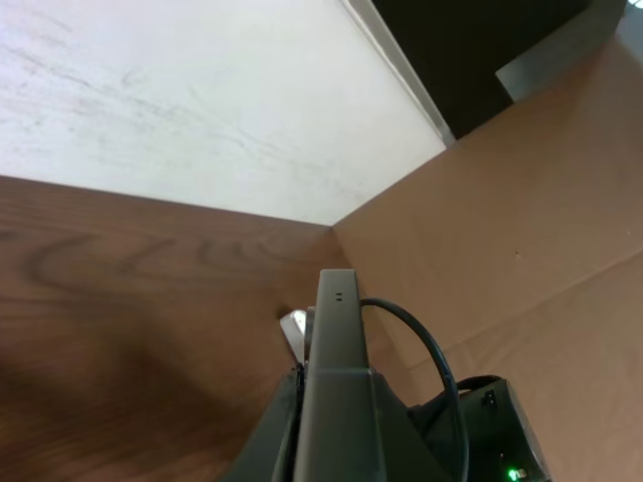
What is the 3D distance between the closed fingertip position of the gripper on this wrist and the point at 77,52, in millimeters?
385

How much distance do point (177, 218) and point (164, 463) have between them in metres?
0.34

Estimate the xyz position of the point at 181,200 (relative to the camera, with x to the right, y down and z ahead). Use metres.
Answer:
(-0.208, -0.061, 0.665)

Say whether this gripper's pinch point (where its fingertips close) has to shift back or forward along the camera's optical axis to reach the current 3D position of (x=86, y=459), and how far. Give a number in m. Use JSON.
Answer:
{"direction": "forward", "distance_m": 0.269}

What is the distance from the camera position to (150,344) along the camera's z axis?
1.577ft

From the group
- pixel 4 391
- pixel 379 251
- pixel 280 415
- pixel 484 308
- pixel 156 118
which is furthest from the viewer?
pixel 379 251

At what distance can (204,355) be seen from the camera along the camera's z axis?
53.7 cm

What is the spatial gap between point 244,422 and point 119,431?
166 millimetres

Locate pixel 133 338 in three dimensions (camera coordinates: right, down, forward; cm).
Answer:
(-19.7, 10.2, 46.7)

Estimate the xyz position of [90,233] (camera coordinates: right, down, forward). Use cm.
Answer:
(-25.6, -0.8, 49.7)

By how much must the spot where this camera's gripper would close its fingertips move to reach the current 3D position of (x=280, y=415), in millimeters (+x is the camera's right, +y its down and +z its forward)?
(-12, -4, -21)

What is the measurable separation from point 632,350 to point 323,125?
74.4cm

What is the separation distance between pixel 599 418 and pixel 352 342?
3.243 ft

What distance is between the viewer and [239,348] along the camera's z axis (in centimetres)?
59.7

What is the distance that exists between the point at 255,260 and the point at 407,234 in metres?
0.45

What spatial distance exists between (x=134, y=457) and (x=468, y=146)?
0.88 metres

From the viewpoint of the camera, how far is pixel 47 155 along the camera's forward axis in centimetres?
45.2

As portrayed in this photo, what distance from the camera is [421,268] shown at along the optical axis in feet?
3.41

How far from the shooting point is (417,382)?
1.03 metres

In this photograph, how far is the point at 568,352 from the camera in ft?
2.88

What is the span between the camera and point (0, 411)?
0.34 meters

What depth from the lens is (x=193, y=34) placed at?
0.40 meters

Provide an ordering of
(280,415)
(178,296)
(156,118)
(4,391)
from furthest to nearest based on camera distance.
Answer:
1. (178,296)
2. (156,118)
3. (4,391)
4. (280,415)

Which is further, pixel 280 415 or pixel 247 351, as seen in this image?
pixel 247 351

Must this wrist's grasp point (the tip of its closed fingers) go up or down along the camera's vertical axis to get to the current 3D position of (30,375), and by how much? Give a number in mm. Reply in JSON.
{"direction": "down", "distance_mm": 76}

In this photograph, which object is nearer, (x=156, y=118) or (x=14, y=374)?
(x=14, y=374)

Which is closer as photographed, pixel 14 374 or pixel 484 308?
pixel 14 374
